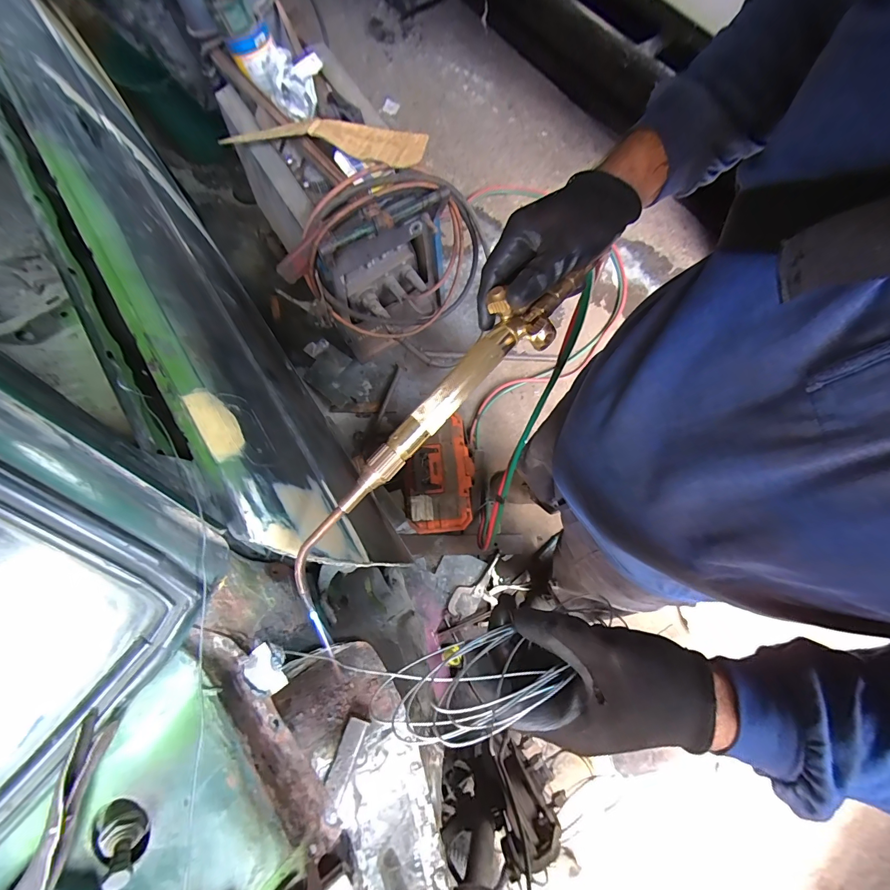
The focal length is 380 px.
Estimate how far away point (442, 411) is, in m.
0.316
